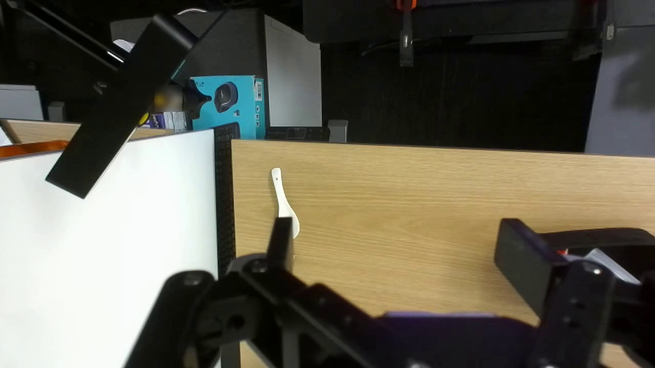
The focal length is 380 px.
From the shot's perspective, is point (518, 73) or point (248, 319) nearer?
point (248, 319)

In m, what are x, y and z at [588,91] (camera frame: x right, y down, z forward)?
(0.889, -0.322, 1.281)

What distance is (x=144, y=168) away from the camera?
1.942 ft

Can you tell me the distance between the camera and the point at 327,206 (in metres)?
0.72

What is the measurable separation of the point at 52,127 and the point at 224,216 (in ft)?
1.40

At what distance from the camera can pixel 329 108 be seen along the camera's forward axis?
1.50m

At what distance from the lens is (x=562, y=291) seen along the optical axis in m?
0.10

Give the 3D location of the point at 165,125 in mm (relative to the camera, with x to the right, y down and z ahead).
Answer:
(-347, -130, 806)

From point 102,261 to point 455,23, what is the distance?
902 millimetres

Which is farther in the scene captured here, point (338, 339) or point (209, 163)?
point (209, 163)

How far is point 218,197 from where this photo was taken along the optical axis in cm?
78.0

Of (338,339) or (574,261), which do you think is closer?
(338,339)

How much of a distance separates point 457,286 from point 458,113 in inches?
34.91

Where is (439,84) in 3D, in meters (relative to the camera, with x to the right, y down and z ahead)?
(0.418, -0.379, 1.394)

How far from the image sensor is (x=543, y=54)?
1.28m

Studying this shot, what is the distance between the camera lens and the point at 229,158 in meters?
0.75

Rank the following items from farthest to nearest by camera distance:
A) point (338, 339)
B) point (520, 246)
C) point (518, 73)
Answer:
point (518, 73) → point (520, 246) → point (338, 339)

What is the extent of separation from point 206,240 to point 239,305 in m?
0.71

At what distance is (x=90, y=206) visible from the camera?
0.51 meters

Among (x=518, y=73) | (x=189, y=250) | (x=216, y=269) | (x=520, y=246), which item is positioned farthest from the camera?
(x=518, y=73)

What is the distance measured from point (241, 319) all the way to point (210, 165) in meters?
0.69

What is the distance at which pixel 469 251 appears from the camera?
66.8 cm

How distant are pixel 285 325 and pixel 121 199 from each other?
0.54 m
